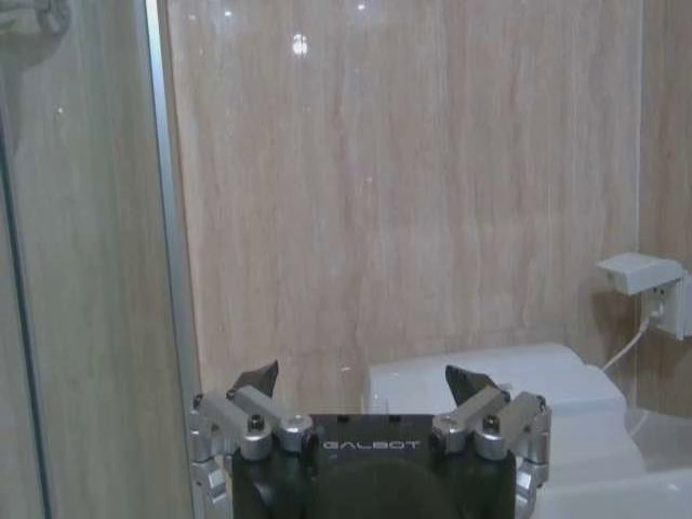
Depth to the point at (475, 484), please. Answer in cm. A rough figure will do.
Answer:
13 centimetres
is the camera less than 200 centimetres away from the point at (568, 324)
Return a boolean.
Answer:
true
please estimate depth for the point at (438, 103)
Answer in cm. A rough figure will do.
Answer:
79 centimetres
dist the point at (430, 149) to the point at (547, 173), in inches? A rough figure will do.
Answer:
11 inches
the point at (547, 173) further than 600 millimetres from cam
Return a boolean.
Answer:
true
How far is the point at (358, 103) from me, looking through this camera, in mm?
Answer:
789 millimetres
